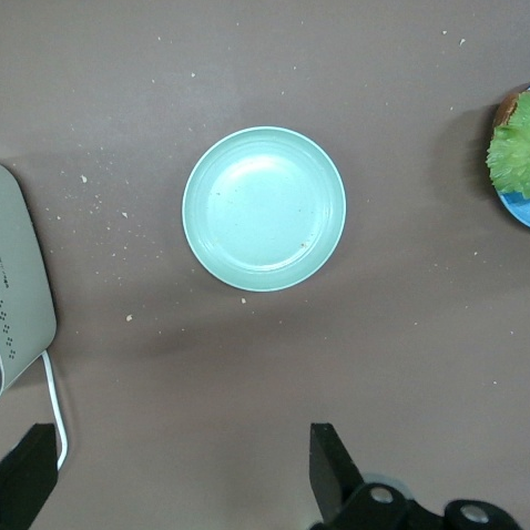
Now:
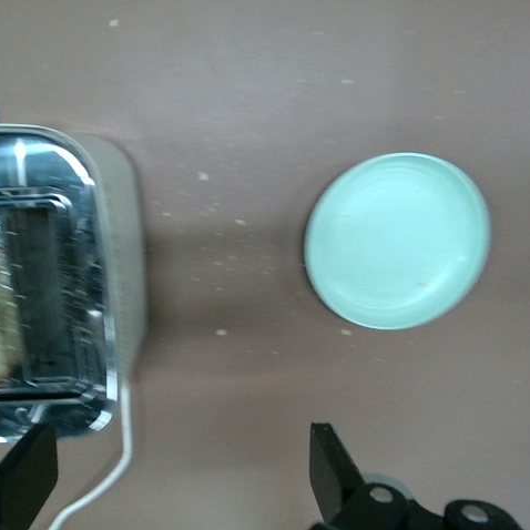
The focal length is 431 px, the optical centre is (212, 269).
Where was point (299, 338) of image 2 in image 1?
[202, 313]
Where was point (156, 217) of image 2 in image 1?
[51, 222]
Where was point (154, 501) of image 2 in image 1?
[102, 489]
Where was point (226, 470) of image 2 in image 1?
[162, 449]
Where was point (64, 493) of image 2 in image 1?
hidden
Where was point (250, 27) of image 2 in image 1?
[98, 43]
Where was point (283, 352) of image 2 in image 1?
[190, 327]
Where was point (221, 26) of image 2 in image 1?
[73, 46]
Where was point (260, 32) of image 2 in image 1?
[108, 46]
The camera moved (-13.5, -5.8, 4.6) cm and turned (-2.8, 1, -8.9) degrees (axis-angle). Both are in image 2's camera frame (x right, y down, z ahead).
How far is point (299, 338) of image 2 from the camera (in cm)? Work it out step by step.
Same point in image 1: (202, 313)
Lens distortion: small
Corrected for the turn = (202, 313) rotated by (2.8, -1, 8.9) degrees = (190, 289)
Parallax in x = 190 - 299 = -109 px
Pixels from centre = 190 - 212 = -22 px
Depth = (focal length * move right - pixels from centre * move ahead) / parallax = (431 * (-13.5) - (-22) * 4.6) / (-109) = (-5818.5 - (-101.2)) / (-109) = -5717.3 / (-109) = 52.5 cm
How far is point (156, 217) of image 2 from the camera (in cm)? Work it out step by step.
Same point in image 1: (51, 222)
Lens distortion: small
Corrected for the turn = (51, 222) rotated by (2.8, -1, 8.9) degrees = (52, 175)
Parallax in x = 52 - 156 = -104 px
Pixels from centre = 52 - 212 = -160 px
Depth = (focal length * move right - pixels from centre * move ahead) / parallax = (431 * (-13.5) - (-160) * 4.6) / (-104) = (-5818.5 - (-736)) / (-104) = -5082.5 / (-104) = 48.9 cm
